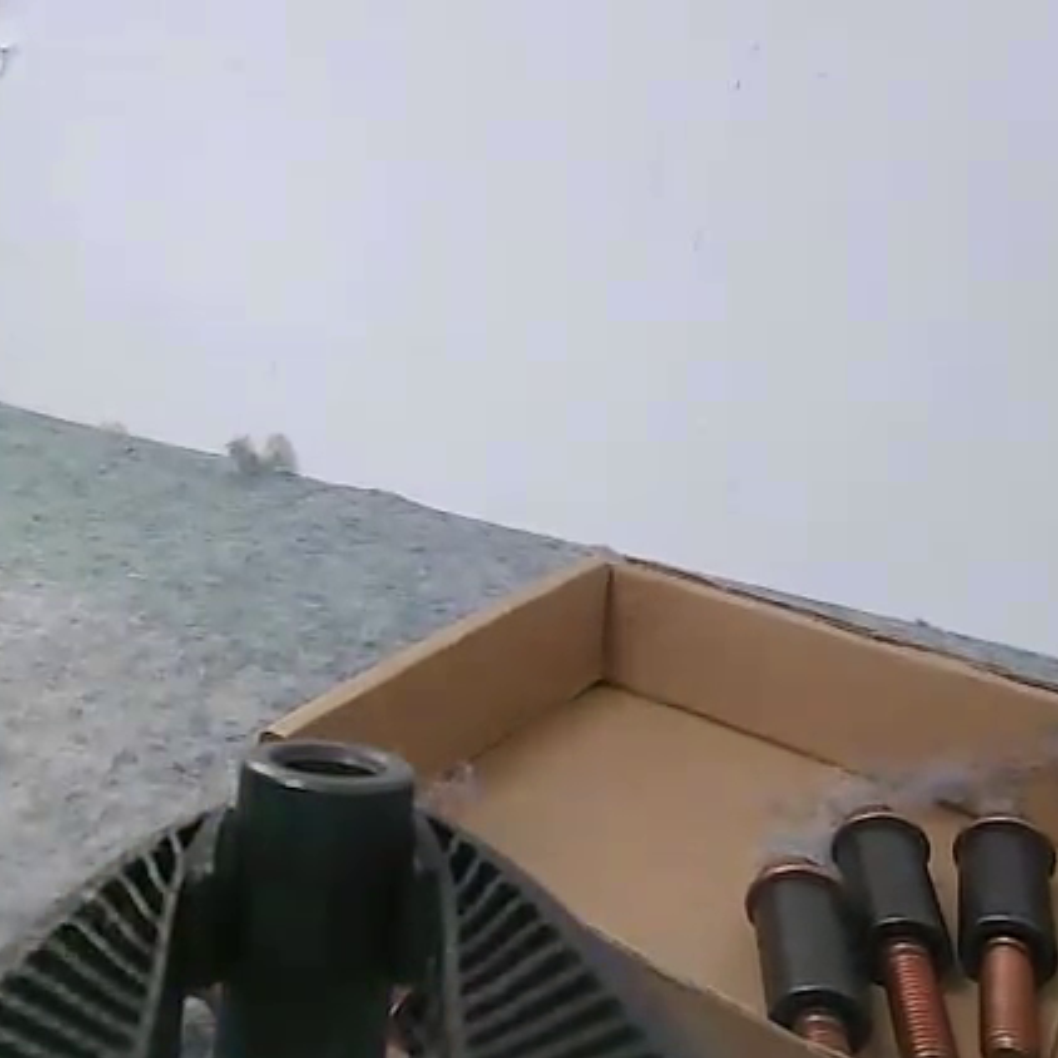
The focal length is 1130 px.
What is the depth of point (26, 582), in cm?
40.7
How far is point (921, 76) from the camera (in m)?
0.359
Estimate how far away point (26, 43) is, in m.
0.553
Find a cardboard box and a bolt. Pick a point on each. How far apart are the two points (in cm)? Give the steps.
Cardboard box: at (658, 725), depth ≈ 33.1 cm
Bolt: at (881, 851), depth ≈ 25.1 cm
Offset across the image ≈ 3.6 cm
Depth offset = 33.1 - 25.1 = 8.0 cm
Straight-line distance = sqrt(offset across the image^2 + depth offset^2) = sqrt(3.6^2 + 8.0^2) = 8.8 cm
